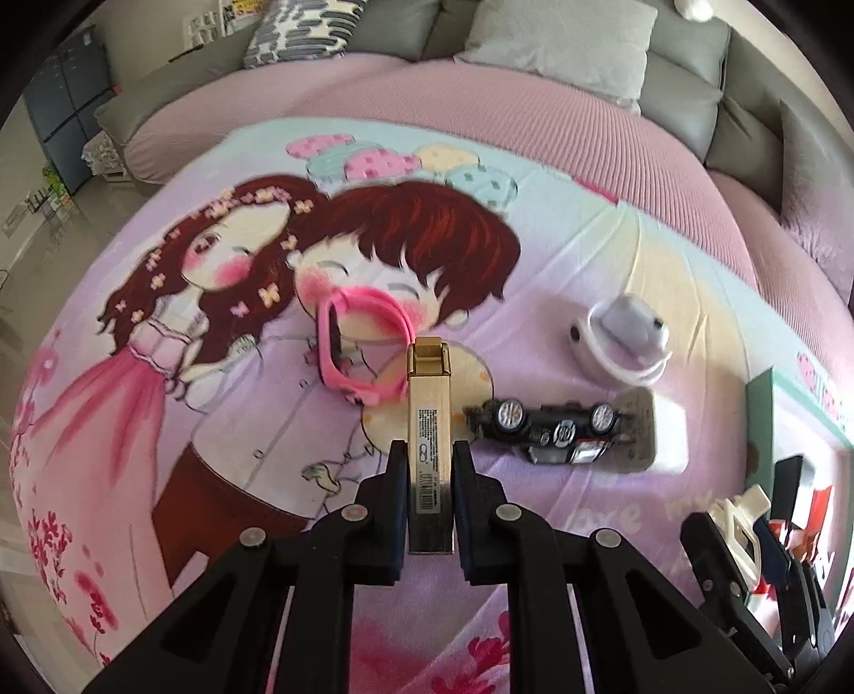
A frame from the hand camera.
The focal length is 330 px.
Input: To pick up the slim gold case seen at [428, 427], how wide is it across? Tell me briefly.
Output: 0.014m wide.
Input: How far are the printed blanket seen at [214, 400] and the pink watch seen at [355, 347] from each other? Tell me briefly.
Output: That's roughly 0.084m.
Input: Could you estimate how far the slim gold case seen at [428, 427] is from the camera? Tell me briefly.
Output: It's roughly 0.107m from the lens.
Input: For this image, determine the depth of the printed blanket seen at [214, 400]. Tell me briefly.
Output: It's about 0.149m away.
